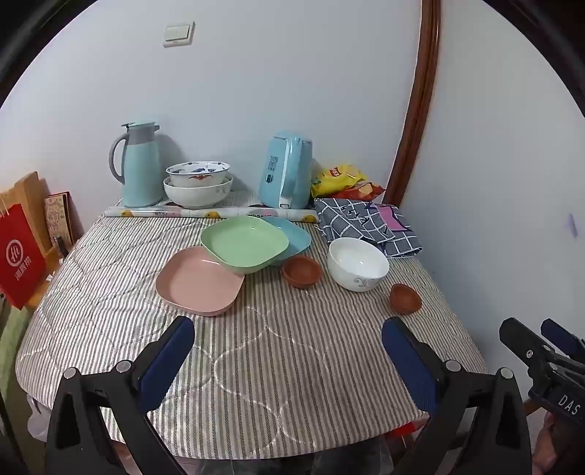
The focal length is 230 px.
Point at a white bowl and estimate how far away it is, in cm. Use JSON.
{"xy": [356, 264], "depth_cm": 44.5}
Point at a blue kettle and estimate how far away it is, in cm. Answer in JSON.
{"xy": [141, 177], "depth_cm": 48.2}
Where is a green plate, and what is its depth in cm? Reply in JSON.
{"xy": [244, 243], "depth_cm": 42.2}
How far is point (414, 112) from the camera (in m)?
0.577
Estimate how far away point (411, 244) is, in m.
0.527
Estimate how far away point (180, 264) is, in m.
0.379
